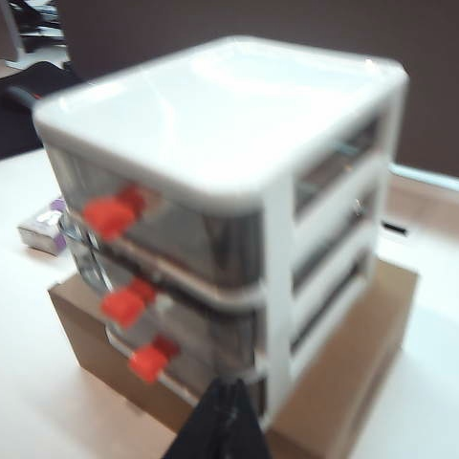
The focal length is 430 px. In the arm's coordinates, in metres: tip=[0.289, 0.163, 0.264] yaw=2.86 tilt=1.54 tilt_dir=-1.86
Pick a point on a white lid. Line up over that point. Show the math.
White lid: at (204, 121)
Spot straight below the gripper: below the picture
Error right in the picture: about -0.025 m
Error up in the picture: about 0.136 m
Picture right, in the arm's axes = (cos(yaw), sin(yaw)) = (cos(2.86), sin(2.86)) = (-0.961, 0.278)
Picture up, in the arm's axes = (-sin(yaw), cos(yaw)) = (-0.278, -0.961)
Move = error right * picture right + error up * picture up = -0.025 * (-0.961, 0.278) + 0.136 * (-0.278, -0.961) = (-0.014, -0.138) m
Goal = tip + move = (0.289, 0.163) + (-0.014, -0.138) = (0.275, 0.025) m
Length of the move = sqrt((-0.014)^2 + (-0.138)^2) = 0.139 m
Lined up already (within 0.02 m)? 0.139 >= 0.02, so no
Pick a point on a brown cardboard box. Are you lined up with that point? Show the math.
Brown cardboard box: at (320, 420)
Spot straight below the gripper: below the picture
Error right in the picture: about 0.042 m
Error up in the picture: about 0.092 m
Picture right, in the arm's axes = (cos(yaw), sin(yaw)) = (cos(2.86), sin(2.86)) = (-0.961, 0.278)
Picture up, in the arm's axes = (-sin(yaw), cos(yaw)) = (-0.278, -0.961)
Move = error right * picture right + error up * picture up = 0.042 * (-0.961, 0.278) + 0.092 * (-0.278, -0.961) = (-0.066, -0.077) m
Goal = tip + move = (0.289, 0.163) + (-0.066, -0.077) = (0.223, 0.086) m
Length of the move = sqrt((-0.066)^2 + (-0.077)^2) = 0.101 m
Lined up (within 0.02 m)? 0.101 >= 0.02, so no
